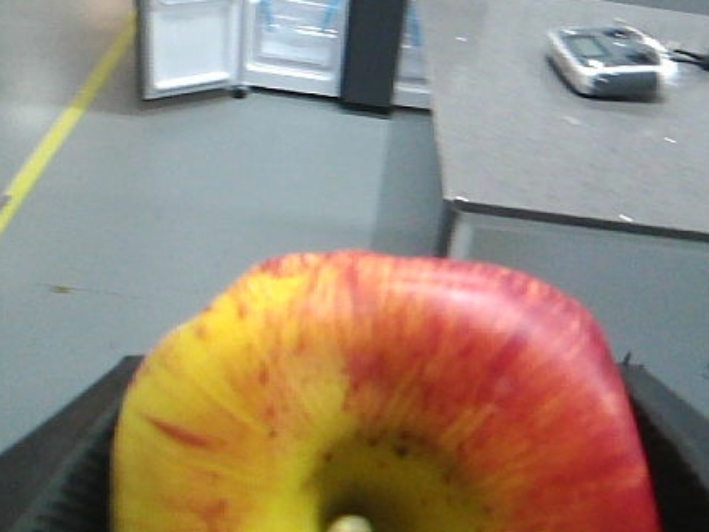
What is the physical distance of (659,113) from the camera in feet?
3.602

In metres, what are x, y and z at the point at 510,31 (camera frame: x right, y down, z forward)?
(0.250, -0.378, 1.285)

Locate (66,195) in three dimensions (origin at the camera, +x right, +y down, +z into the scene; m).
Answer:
(-0.829, -0.205, 2.378)

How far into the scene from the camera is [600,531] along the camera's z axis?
0.291ft

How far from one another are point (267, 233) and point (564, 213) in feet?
5.105

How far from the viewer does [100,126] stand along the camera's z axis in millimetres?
2711

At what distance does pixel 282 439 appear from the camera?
0.297 ft

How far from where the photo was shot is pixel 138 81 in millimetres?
3014

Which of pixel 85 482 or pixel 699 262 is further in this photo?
pixel 699 262

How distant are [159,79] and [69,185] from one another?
0.568 metres

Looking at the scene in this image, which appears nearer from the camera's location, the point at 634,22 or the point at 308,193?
the point at 634,22

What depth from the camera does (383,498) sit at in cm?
9.6

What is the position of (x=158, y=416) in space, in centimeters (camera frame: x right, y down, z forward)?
(-2.1, 1.6, 9.1)

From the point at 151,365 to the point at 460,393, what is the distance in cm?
3.6

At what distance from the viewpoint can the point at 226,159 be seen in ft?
8.660

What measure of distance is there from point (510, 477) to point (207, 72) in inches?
115.64

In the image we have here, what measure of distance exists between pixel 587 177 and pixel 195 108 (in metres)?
2.187

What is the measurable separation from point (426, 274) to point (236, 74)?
298.5 centimetres

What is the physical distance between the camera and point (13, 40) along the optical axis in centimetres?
319.0

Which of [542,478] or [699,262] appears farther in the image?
[699,262]

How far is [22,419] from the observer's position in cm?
171.4

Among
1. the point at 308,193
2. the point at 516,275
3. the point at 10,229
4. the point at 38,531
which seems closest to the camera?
the point at 38,531

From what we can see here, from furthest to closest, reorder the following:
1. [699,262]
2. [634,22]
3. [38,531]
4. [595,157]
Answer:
[634,22]
[595,157]
[699,262]
[38,531]
